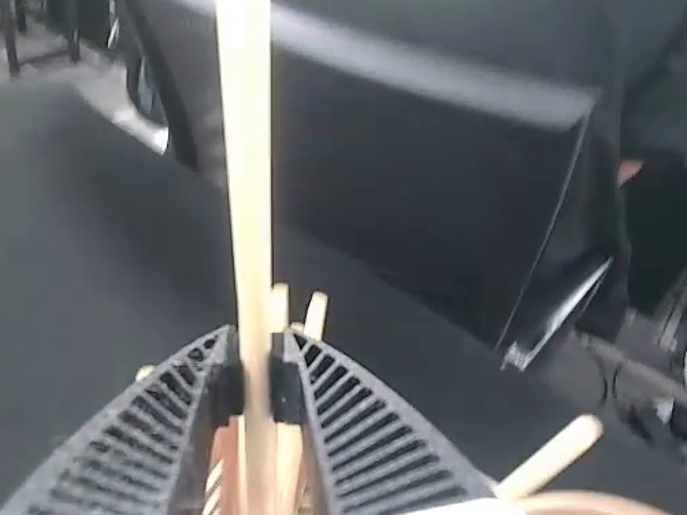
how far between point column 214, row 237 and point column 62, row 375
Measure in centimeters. Around 13.8 centimeters, point to point.
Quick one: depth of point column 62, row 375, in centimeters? Its depth is about 33.1 centimeters.
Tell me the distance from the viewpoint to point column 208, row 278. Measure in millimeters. About 400 millimeters.
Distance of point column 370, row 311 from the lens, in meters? It's about 0.411 meters away.
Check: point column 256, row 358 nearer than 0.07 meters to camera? no
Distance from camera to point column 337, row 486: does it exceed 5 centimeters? yes
